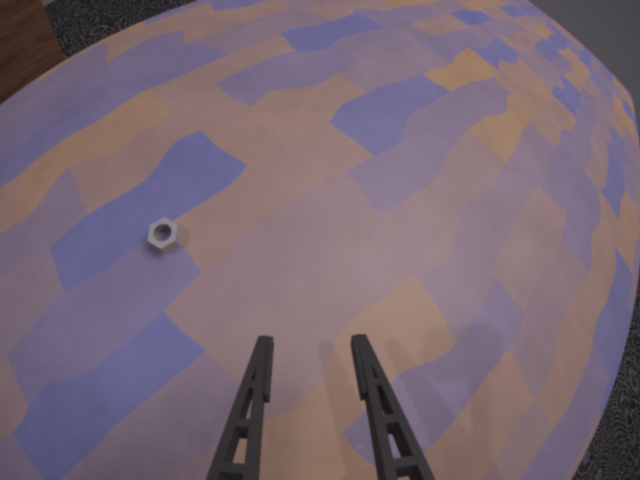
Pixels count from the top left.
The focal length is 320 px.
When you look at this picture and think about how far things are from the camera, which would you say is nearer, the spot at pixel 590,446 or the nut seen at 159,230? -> The nut seen at 159,230
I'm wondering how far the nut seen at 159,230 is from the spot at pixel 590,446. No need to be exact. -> ~214 centimetres
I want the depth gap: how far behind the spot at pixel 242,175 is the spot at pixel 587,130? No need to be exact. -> ~16 centimetres
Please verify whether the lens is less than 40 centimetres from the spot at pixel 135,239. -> Yes
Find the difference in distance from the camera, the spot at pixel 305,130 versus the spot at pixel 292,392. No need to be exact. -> ~8 centimetres
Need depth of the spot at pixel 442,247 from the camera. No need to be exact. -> ~22 centimetres
